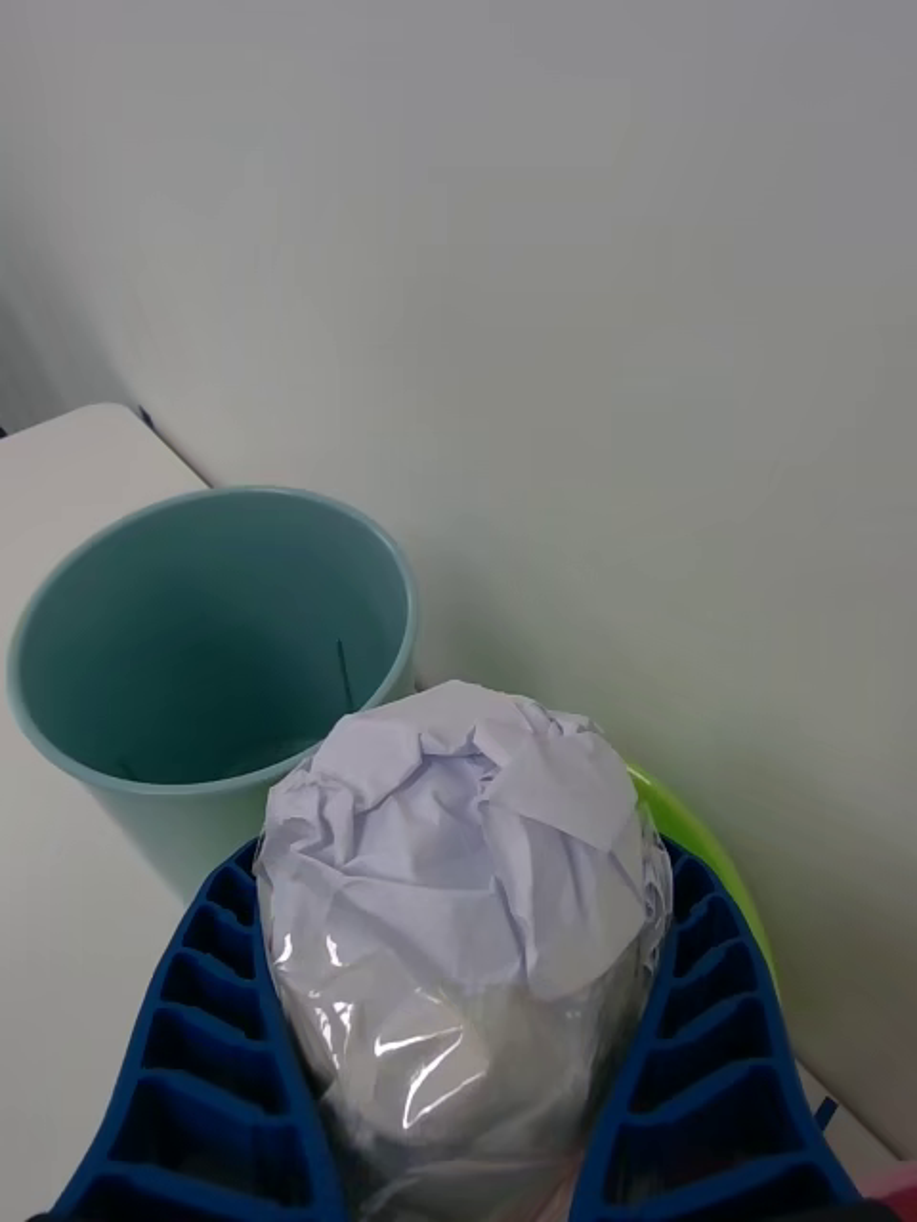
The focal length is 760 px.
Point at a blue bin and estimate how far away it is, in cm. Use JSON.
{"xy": [209, 659], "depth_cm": 44.0}
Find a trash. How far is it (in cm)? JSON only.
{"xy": [461, 898], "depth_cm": 9.3}
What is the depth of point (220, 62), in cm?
38.1
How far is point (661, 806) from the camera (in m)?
0.265
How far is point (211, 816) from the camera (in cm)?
27.5
